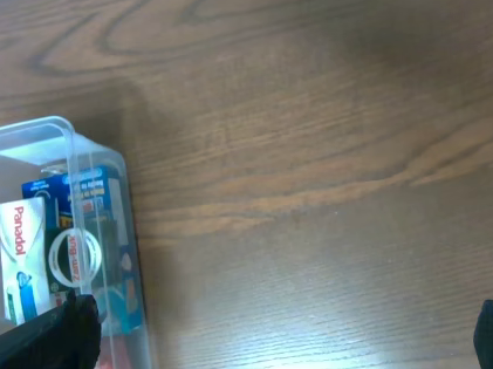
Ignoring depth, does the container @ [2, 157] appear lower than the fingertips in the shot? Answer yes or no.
No.
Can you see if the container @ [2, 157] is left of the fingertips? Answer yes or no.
Yes.
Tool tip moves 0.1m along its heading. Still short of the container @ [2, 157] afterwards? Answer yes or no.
Yes.
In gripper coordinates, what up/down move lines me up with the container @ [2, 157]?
0.058m down.
